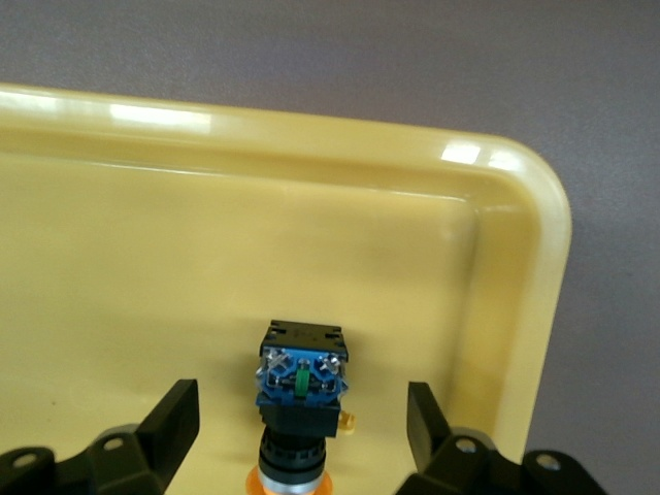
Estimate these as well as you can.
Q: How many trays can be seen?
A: There is one tray.
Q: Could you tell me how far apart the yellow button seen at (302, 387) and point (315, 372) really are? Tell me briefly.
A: The real-world distance between the yellow button seen at (302, 387) and point (315, 372) is approximately 8 millimeters.
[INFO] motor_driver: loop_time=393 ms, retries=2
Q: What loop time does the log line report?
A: 393 ms
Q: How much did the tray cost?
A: The photo can't tell me that.
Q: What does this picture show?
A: A yellow tray on a grey surface holds a blue and black switch-like part with an orange end, with two black gripper fingers reaching in from the bottom edge.
